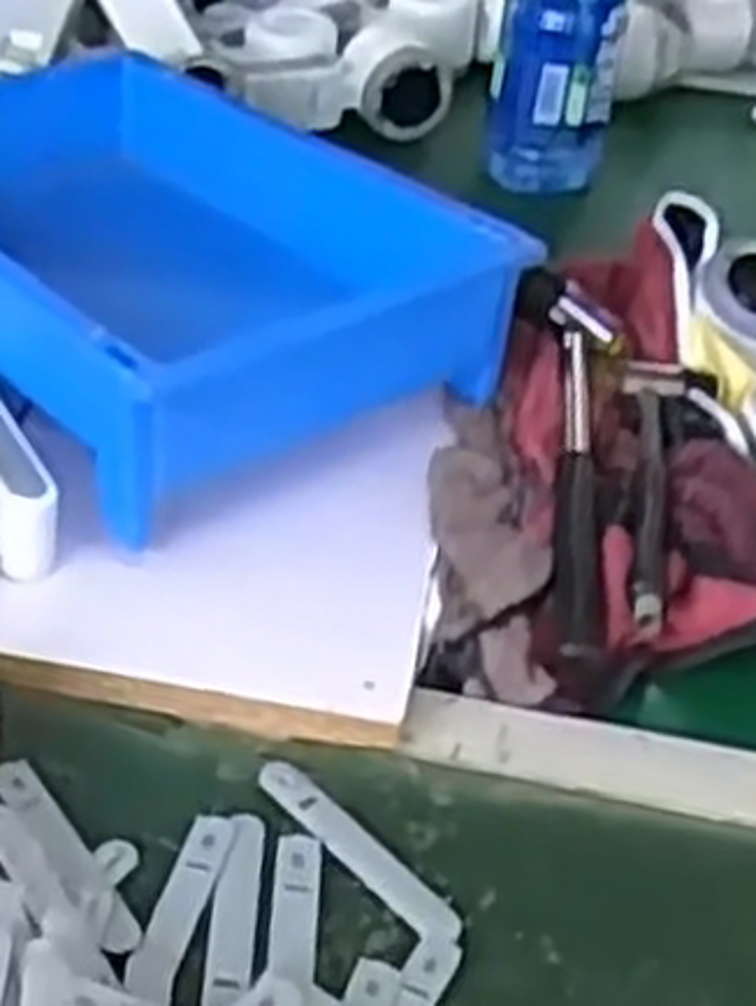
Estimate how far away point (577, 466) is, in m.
0.710
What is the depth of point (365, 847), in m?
0.582
